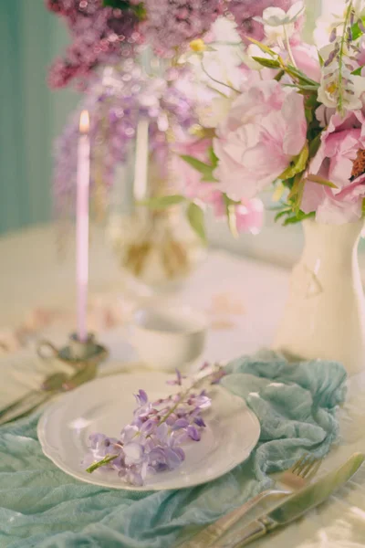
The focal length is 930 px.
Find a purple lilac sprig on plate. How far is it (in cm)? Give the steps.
Pixel: (154, 433)
Endpoints: (88, 471), (224, 373)
Size in pixels = √((224 − 88)² + (471 − 373)²) = 168 px
Physical size ≈ 15.3 cm
Depth = focal length × physical size ÷ size in pixels = 930 × 15.3 ÷ 168 = 84.7 cm
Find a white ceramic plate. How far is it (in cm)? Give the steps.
Pixel: (117, 413)
Endpoints: (38, 424), (257, 438)
Size in pixels = √((257 − 38)² + (438 − 424)²) = 219 px
Physical size ≈ 21.6 cm
Depth = focal length × physical size ÷ size in pixels = 930 × 21.6 ÷ 219 = 91.7 cm
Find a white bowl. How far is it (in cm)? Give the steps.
Pixel: (168, 336)
Endpoints: (131, 334), (204, 337)
Size in pixels = √((204 − 131)² + (337 − 334)²) = 73 px
Physical size ≈ 8.5 cm
Depth = focal length × physical size ÷ size in pixels = 930 × 8.5 ÷ 73 = 108.3 cm
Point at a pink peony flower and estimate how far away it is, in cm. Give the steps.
Pixel: (259, 138)
Endpoints: (229, 194), (286, 88)
Size in pixels = √((286 − 229)² + (194 − 88)²) = 120 px
Physical size ≈ 11.7 cm
Depth = focal length × physical size ÷ size in pixels = 930 × 11.7 ÷ 120 = 90.7 cm
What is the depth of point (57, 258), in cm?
156.7
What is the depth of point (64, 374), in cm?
107.9
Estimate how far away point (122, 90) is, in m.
1.23
